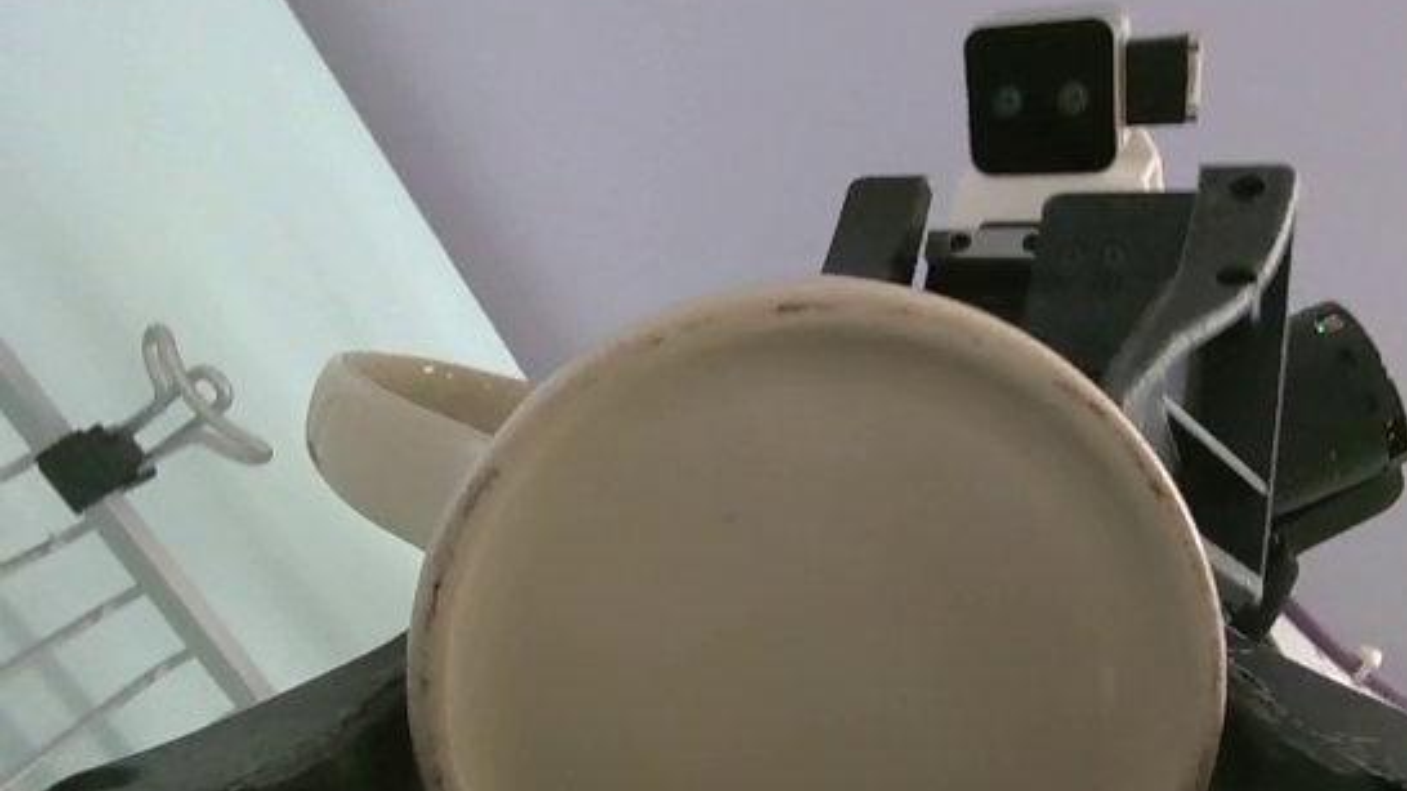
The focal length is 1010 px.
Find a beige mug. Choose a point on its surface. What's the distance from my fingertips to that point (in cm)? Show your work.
Where the fingertips would meet: at (821, 589), depth ≈ 14.9 cm
Beige mug: at (815, 642), depth ≈ 9.2 cm
Forward = object depth - fingertip depth = 9.2 - 14.9 = -5.7 cm
Right of the fingertips ≈ 0.0 cm
Down from the fingertips ≈ -0.2 cm
Straight-line distance = √(forward² + right² + down²) = √((-5.7)² + 0.0² + (-0.2)²) = 5.7 cm
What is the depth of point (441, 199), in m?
0.717
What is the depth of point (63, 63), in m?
0.436
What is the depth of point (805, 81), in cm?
67.8
